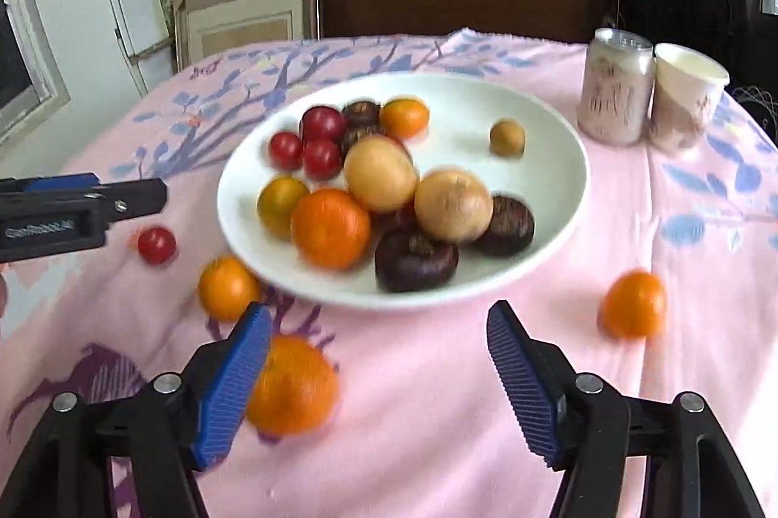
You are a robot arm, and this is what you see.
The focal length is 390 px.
### Would moving the paper cup rightward in the camera view bring it horizontally closer to the big orange at (x=331, y=229)?
A. no
B. yes
A

### If I drag the big orange at (x=331, y=229) straight away from the paper cup, which way does it move in the image, right or left?
A. left
B. right
A

